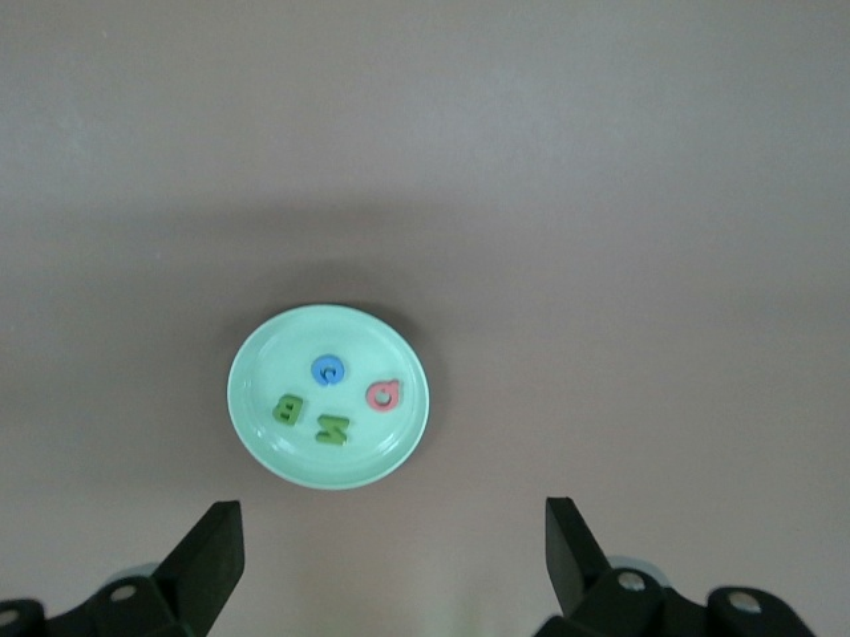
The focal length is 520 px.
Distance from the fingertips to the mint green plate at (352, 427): 39 cm.
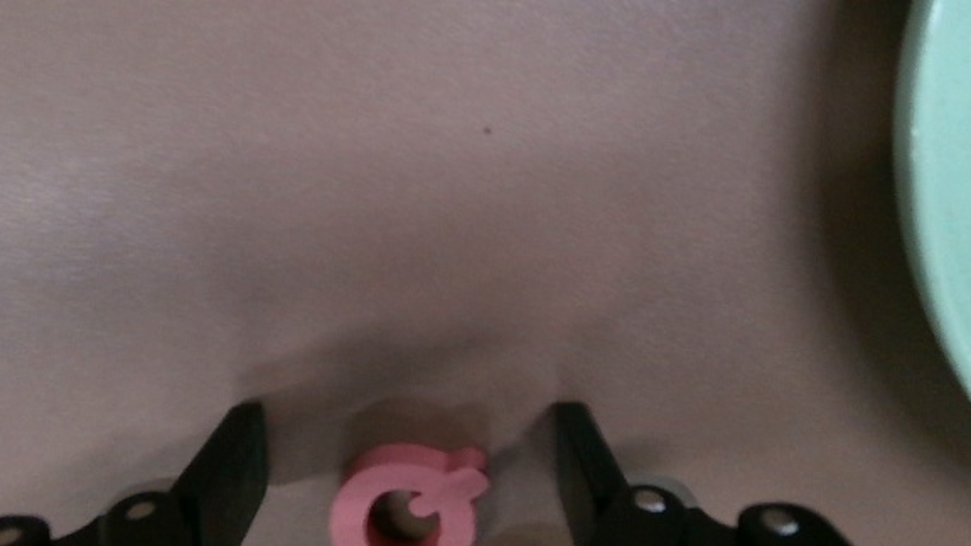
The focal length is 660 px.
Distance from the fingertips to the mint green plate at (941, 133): 13 cm.
